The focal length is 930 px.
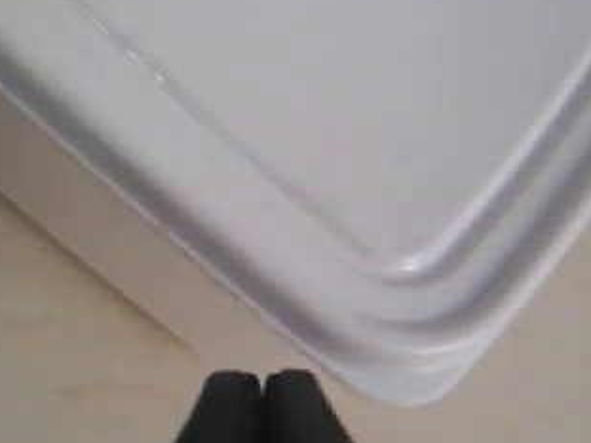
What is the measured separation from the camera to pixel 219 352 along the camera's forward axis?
0.189m

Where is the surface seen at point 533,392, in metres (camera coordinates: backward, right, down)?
(-0.216, 0.053, 0.038)

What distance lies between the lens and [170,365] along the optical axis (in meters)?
0.187

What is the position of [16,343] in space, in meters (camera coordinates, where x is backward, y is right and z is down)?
(-0.177, -0.053, 0.023)

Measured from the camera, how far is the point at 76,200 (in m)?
0.176

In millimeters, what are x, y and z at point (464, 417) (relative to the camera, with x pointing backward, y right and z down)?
(-207, 36, 42)

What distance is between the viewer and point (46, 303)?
181mm

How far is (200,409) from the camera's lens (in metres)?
0.104

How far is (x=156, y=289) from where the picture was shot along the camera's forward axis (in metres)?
0.186

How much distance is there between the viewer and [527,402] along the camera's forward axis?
0.214 meters

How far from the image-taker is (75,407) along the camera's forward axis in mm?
178

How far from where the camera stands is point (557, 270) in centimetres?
22.9
